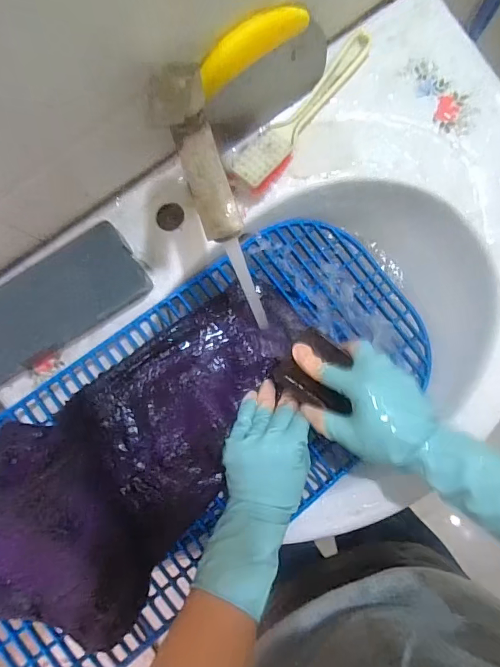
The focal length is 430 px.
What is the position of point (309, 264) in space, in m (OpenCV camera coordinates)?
(0.067, -0.079, 0.485)

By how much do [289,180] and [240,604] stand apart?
394 millimetres

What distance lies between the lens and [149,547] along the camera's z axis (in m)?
0.39

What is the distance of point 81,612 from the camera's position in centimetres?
32.4

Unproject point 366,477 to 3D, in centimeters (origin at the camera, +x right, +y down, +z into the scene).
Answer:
(12.0, 14.9, 44.4)

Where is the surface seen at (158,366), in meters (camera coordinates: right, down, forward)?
(-0.091, 0.033, 0.425)

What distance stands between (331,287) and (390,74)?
8.99 inches

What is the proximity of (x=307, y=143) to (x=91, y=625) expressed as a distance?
47.6 centimetres

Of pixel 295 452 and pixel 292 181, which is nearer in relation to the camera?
pixel 295 452

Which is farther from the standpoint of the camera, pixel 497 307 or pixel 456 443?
pixel 497 307

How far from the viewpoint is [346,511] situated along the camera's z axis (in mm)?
438

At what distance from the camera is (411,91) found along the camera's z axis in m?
0.45

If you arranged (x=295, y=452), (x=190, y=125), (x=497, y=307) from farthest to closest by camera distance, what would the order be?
(x=497, y=307) > (x=295, y=452) > (x=190, y=125)

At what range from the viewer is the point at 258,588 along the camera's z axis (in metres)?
0.35

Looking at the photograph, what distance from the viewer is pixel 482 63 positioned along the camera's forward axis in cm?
43.8

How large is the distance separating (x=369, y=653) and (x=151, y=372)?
0.33m

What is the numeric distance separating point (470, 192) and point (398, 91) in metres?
0.13

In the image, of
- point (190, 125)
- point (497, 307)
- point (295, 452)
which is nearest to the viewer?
point (190, 125)

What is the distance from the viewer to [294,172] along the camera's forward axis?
45.0 cm

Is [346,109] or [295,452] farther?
[346,109]

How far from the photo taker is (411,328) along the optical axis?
484mm

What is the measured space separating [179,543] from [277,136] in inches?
16.14

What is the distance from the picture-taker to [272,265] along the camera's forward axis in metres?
0.48
